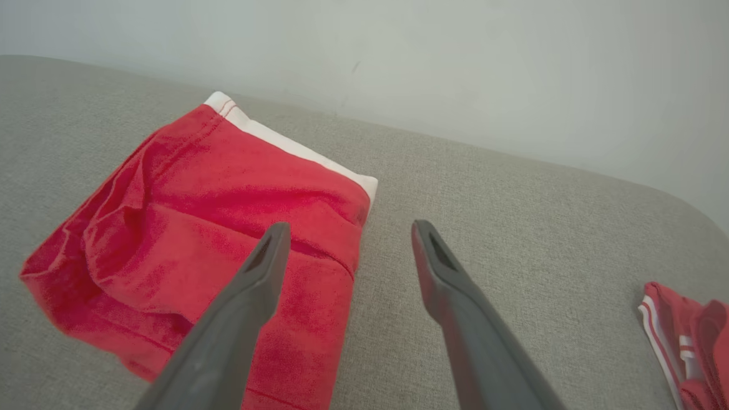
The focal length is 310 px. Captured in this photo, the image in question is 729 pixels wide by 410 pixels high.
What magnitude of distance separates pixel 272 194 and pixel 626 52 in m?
0.475

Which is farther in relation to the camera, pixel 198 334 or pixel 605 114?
pixel 605 114

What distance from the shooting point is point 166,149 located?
0.670 feet

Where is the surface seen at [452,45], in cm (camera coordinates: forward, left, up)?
(43.8, -12.2, 22.1)

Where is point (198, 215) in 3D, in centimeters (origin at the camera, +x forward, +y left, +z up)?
(19.4, 10.6, -0.7)

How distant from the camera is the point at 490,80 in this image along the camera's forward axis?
1.501ft

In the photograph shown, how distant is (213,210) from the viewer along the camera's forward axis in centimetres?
19.9

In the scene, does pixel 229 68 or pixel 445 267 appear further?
pixel 229 68

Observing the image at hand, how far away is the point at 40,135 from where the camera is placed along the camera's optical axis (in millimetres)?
292

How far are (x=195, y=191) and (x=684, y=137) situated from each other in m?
0.632

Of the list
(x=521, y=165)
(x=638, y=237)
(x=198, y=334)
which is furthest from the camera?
(x=521, y=165)

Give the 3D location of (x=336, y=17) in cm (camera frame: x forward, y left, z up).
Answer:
(44.8, 4.0, 26.6)

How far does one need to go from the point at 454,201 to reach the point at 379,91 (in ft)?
0.945

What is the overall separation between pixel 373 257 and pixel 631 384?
195 mm

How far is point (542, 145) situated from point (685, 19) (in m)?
0.214

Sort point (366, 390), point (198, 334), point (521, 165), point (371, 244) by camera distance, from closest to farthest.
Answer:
point (198, 334)
point (366, 390)
point (371, 244)
point (521, 165)

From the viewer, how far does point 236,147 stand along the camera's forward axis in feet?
0.727

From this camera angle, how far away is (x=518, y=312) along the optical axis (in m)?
0.218

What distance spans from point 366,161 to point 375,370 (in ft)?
0.652

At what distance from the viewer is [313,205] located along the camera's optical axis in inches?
8.29

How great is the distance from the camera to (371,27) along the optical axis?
446 mm

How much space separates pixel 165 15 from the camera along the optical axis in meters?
0.498

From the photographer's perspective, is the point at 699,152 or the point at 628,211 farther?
the point at 699,152
